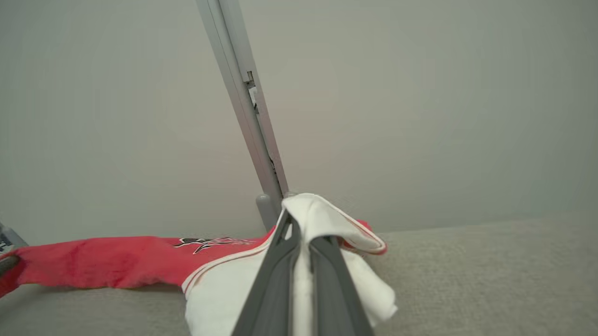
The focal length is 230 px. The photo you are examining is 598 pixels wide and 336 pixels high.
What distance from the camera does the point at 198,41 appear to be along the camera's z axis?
36.9cm

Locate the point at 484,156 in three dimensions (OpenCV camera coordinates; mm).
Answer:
(317, -20, 393)

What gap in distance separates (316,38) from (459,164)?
317 millimetres

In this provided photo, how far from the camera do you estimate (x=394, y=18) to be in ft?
1.07

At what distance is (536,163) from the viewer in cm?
39.3

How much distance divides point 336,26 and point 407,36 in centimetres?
9.9

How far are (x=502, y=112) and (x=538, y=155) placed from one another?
11.5 centimetres

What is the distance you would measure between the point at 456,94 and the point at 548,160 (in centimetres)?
22.1

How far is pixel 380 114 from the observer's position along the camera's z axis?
1.240 feet

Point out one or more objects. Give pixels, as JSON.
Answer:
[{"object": "red length", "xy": [114, 263]}]

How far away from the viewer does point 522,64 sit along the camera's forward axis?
333 mm

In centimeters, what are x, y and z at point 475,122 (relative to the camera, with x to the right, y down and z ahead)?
(28.0, -7.2, 37.1)

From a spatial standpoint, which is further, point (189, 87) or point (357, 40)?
point (189, 87)

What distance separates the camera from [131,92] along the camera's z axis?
0.41 metres

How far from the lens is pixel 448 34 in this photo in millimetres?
328

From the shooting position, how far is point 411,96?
36.4 centimetres

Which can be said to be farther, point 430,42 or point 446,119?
point 446,119

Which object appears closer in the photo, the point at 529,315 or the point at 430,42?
the point at 529,315
